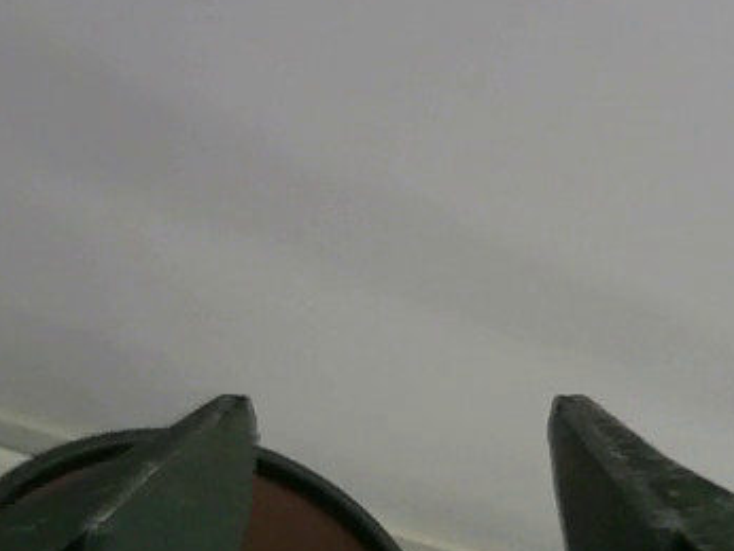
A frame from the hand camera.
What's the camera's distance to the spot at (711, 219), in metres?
about 0.581m
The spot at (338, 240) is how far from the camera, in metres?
about 0.586m
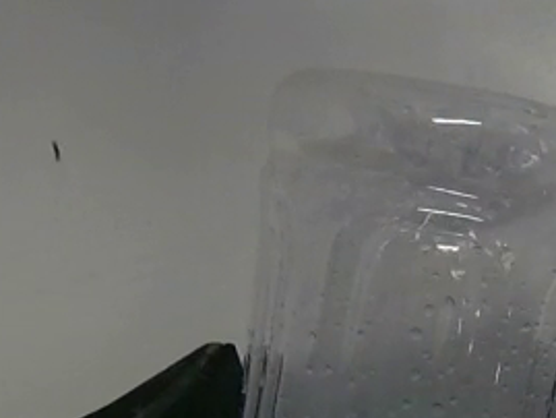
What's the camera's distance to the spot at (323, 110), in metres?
about 0.183m
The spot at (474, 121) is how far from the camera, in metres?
about 0.169m
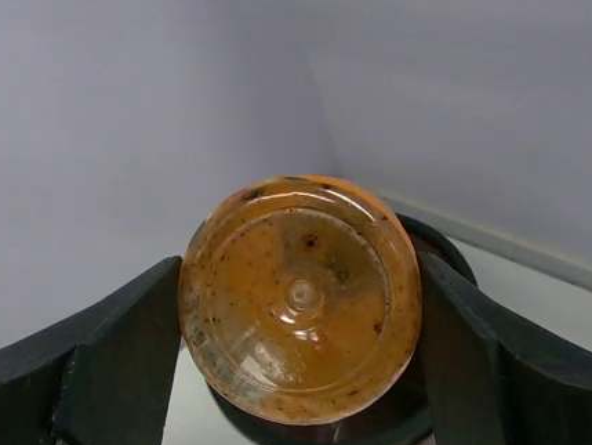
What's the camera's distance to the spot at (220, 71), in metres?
about 0.604m
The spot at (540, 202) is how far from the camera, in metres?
about 0.635m
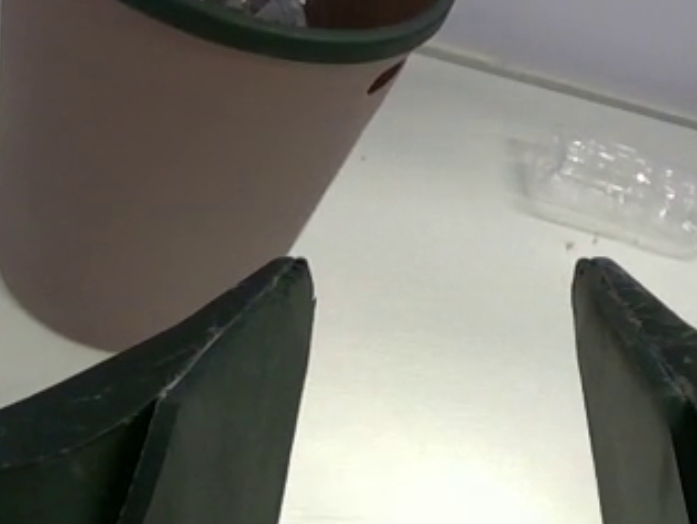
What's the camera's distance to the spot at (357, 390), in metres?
about 0.528m
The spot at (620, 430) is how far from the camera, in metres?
about 0.104m
